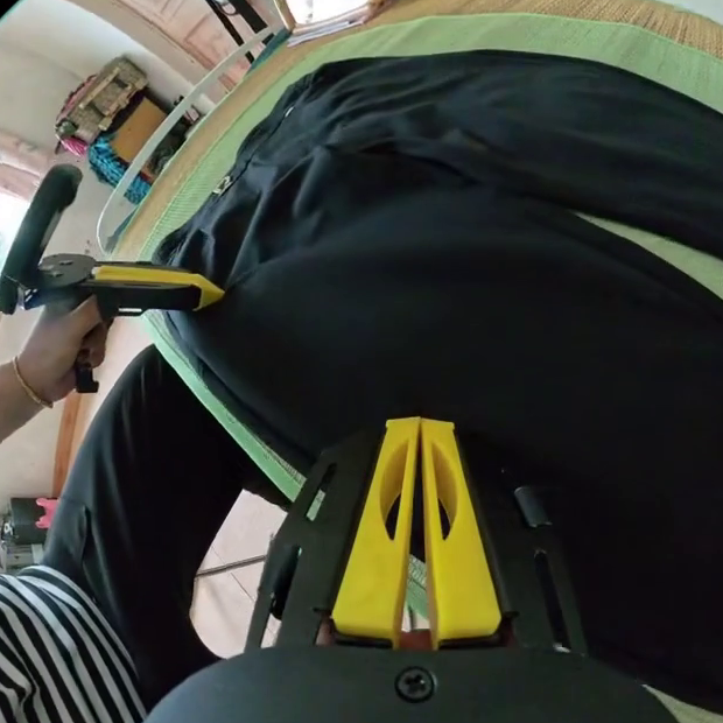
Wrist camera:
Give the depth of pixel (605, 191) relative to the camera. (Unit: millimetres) 156 mm.
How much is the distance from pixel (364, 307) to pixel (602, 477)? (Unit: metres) 0.162 m.
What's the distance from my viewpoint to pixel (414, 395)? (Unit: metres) 0.171 m.
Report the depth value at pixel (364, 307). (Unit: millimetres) 205 mm.
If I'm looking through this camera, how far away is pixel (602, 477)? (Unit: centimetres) 11.3 cm.
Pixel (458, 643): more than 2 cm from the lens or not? Yes.
